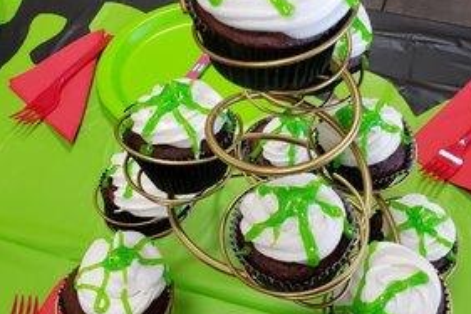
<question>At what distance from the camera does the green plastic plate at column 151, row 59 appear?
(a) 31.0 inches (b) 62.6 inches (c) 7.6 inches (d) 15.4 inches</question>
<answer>a</answer>
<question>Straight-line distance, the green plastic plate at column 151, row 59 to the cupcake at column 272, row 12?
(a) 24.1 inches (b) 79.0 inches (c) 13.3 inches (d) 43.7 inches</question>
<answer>c</answer>
